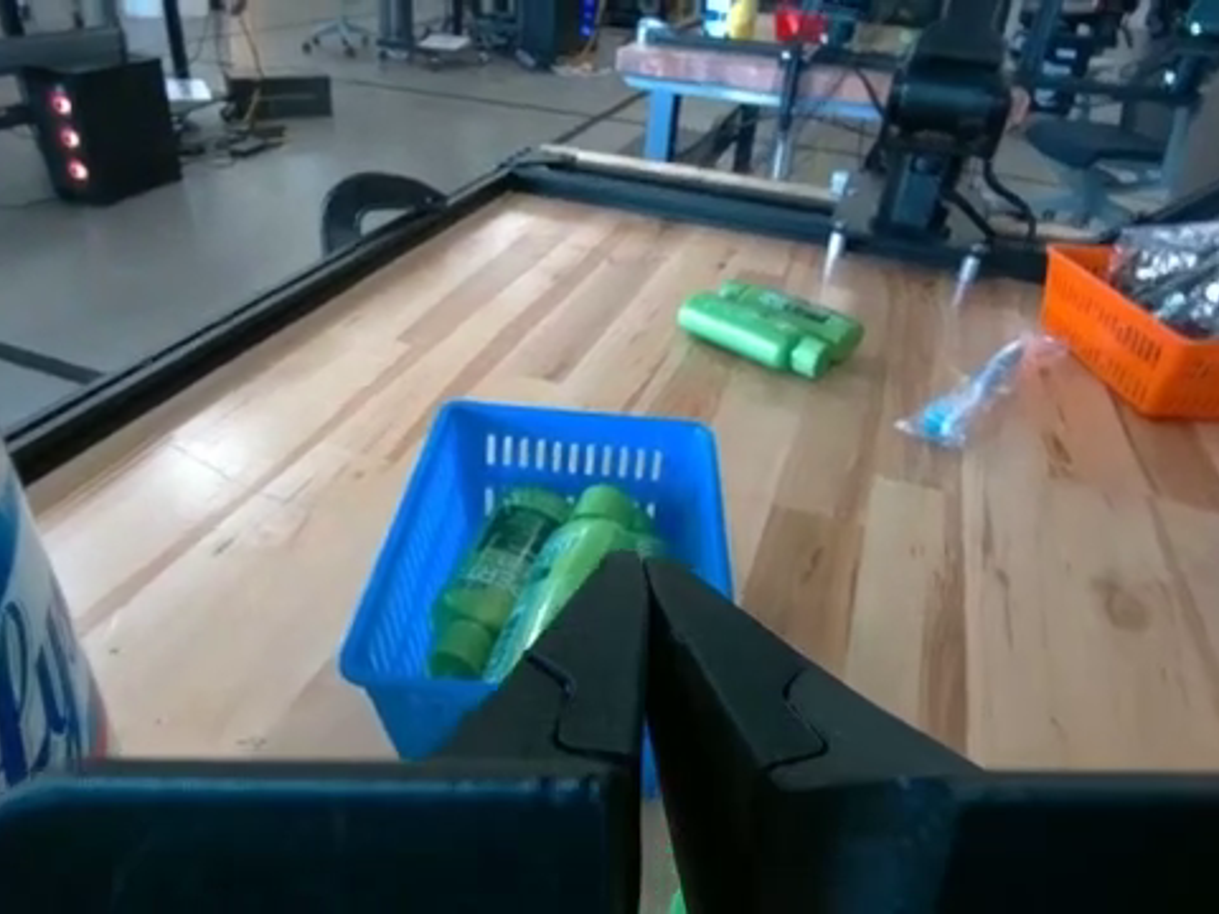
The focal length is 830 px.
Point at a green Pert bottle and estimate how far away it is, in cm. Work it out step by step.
Location: (758, 333)
Edges: (684, 304), (828, 362)
Apparent size = sqrt((828 - 684)^2 + (362 - 304)^2) = 155 px
Real size ≈ 9.9 cm
Depth = focal length * real size / apparent size = 830 * 9.9 / 155 = 53.0 cm
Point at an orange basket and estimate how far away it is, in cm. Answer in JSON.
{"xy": [1187, 379], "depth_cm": 46.7}
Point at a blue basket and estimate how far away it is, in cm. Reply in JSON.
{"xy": [499, 445], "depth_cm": 34.9}
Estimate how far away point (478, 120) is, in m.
4.981
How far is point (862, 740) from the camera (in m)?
0.060
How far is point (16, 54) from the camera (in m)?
3.192
